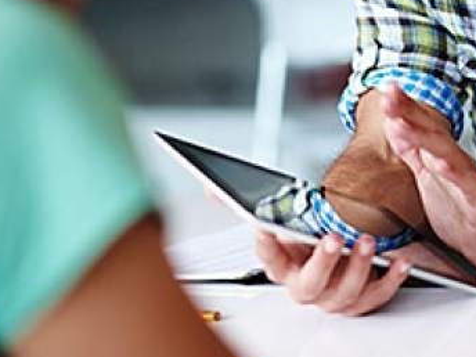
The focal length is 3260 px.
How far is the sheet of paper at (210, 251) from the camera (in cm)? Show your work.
Endpoints: (171, 262), (254, 242)
True size ≈ 7.2 cm
Size in pixels = √((254 − 171)² + (262 − 242)²) = 85 px
Depth = focal length × true size ÷ size in pixels = 3260 × 7.2 ÷ 85 = 276.1 cm
